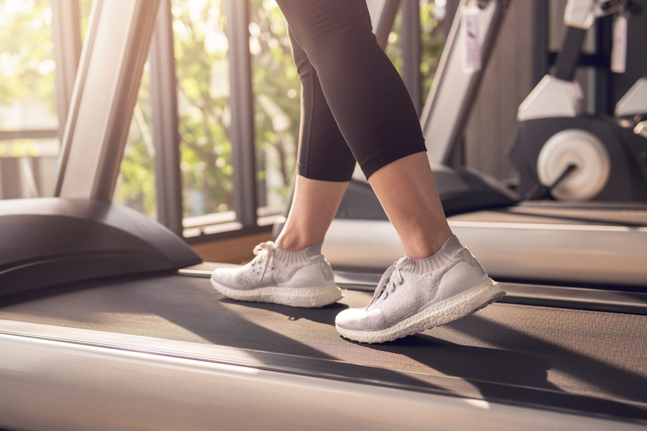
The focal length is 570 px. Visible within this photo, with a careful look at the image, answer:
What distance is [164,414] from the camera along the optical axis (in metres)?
0.79

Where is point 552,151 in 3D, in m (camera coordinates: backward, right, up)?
(-3.08, 1.24, 0.35)

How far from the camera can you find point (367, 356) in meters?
0.80

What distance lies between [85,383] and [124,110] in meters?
1.00

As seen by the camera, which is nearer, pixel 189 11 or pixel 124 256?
pixel 124 256

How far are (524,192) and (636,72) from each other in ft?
5.65

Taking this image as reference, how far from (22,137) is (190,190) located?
2.75 feet

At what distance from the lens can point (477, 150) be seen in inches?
219

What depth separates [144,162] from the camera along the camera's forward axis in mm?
2717

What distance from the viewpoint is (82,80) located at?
171 cm

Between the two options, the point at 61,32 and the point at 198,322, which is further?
the point at 61,32

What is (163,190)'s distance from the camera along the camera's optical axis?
8.61 feet

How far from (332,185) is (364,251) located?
92 cm

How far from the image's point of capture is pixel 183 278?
4.83ft

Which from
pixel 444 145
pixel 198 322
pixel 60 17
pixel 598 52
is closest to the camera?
pixel 198 322

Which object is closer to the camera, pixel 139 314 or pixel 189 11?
pixel 139 314

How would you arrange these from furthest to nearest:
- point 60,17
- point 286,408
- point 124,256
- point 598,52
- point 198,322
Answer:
point 598,52 → point 60,17 → point 124,256 → point 198,322 → point 286,408

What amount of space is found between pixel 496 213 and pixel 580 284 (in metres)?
0.63

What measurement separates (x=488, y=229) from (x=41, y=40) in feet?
6.15

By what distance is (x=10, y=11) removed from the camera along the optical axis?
212 centimetres

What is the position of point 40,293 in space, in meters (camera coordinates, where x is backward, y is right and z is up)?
(-1.31, -0.65, -0.18)

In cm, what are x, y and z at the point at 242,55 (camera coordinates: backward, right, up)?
(-296, -42, 84)

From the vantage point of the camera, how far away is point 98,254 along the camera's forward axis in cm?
148
